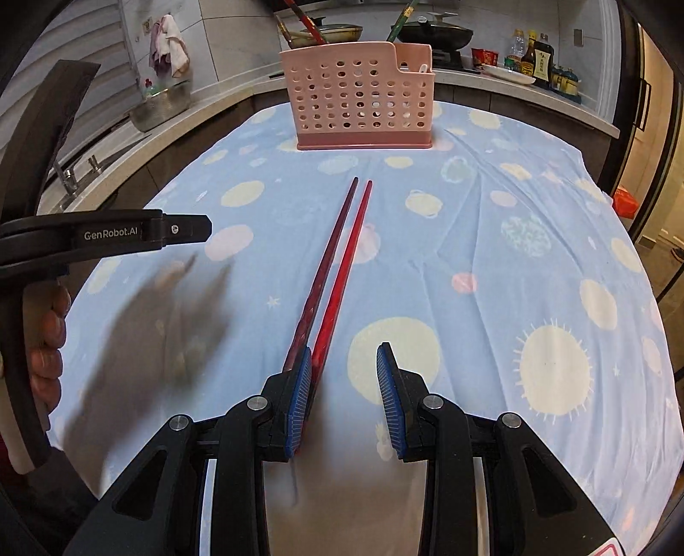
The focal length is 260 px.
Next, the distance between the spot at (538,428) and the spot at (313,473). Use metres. 0.124 metres
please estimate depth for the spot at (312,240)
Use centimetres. 20.6 centimetres
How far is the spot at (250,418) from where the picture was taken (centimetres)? 7.2 centimetres
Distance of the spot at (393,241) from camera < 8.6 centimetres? no
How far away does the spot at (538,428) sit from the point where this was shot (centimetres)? 10.1 centimetres
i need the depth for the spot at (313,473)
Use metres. 0.107 metres
